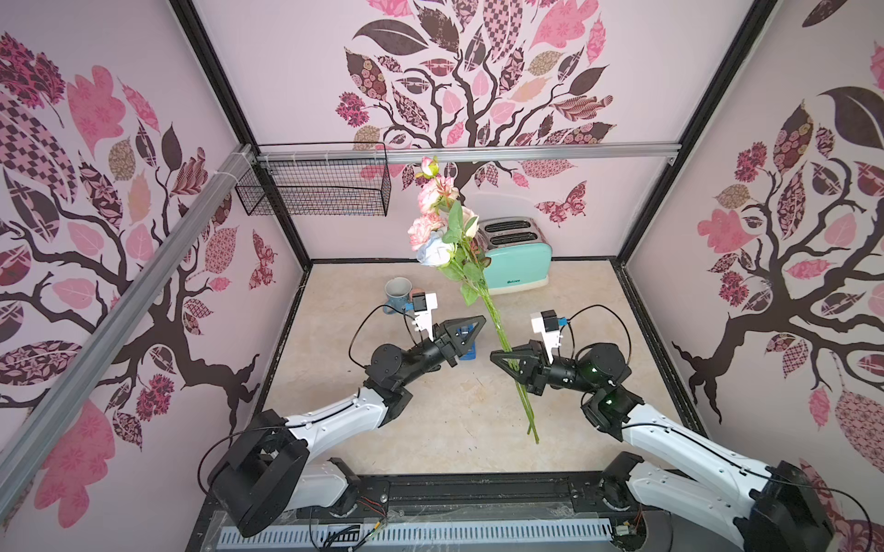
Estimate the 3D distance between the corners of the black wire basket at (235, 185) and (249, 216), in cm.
7.9
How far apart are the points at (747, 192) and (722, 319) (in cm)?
30.1
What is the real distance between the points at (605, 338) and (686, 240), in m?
0.348
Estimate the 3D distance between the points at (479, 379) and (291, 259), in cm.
78.1
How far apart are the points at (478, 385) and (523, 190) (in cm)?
62.4
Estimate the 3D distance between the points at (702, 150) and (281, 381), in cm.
132.6
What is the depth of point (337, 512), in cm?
67.7
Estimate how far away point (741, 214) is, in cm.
77.4
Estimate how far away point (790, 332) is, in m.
0.669
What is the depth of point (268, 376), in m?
0.998
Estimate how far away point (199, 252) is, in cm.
74.7
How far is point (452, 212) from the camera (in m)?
0.517
